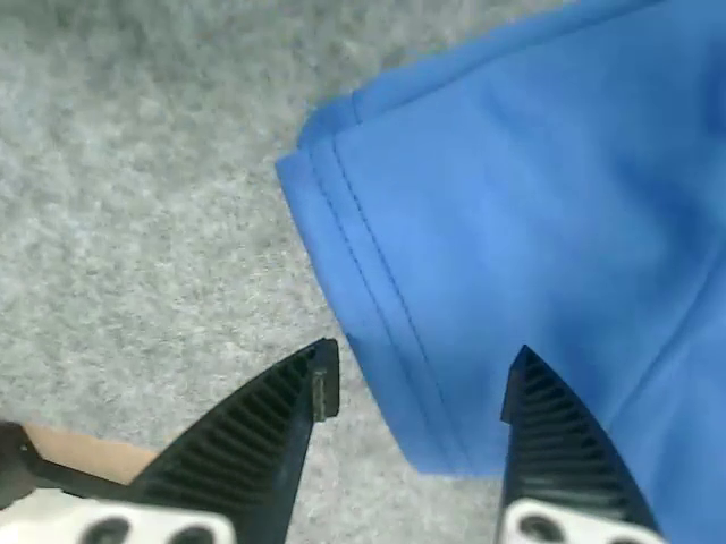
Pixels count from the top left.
**What is the depth value of the blue shirt seen at x=543, y=193 (centimetres)? Number only.**
13.2

**Could you estimate how far the point at x=463, y=295 is from the camera (centimetres)? Number only.**
14.7

**Would the point at x=99, y=160 be more than 20cm from the camera in this shot? Answer yes or no.**
no

